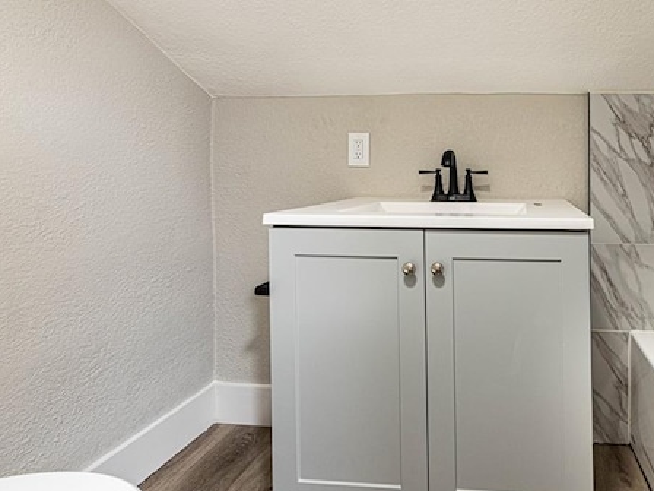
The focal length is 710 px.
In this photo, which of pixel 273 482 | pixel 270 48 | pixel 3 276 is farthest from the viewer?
pixel 270 48

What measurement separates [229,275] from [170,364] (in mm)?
427

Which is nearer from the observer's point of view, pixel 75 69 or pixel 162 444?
pixel 75 69

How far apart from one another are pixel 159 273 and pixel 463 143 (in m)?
1.04

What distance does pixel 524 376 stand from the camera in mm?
1628

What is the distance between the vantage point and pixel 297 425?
1.74m

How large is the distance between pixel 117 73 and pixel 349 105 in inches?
31.5

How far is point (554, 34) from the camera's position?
1933 mm

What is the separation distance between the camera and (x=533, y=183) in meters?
2.29

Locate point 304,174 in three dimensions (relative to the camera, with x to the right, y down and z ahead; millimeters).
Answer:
(-77, -239, 2407)

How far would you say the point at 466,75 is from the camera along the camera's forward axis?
2181mm

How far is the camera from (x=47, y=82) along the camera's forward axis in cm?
159

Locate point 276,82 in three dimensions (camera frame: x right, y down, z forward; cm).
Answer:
(-16, -53, 230)

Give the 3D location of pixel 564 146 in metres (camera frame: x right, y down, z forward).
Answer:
(0.74, -0.31, 2.26)

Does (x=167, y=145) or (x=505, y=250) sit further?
(x=167, y=145)

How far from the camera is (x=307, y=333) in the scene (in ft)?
5.65

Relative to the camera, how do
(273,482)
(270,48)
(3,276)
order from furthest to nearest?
1. (270,48)
2. (273,482)
3. (3,276)

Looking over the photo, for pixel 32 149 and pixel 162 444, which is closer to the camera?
pixel 32 149

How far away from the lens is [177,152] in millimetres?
2195

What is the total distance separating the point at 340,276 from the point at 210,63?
890 mm

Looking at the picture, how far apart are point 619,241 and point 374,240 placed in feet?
3.15

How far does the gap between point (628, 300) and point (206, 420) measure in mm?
1422

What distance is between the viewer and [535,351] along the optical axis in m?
1.62
